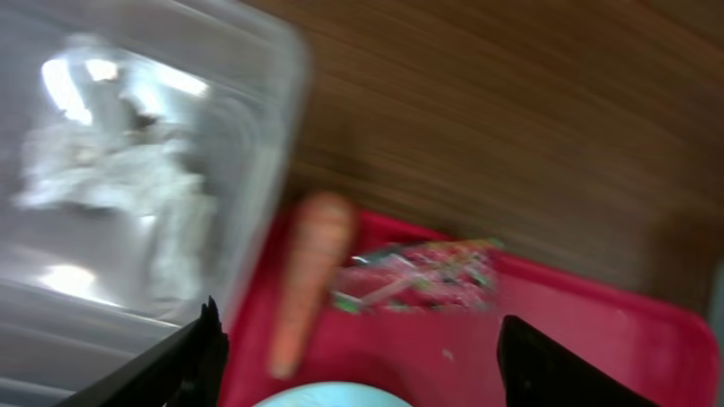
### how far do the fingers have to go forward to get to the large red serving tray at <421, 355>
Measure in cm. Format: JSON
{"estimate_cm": 12.7}

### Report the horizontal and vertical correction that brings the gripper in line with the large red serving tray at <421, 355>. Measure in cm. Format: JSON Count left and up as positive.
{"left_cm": -4.5, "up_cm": -15.1}

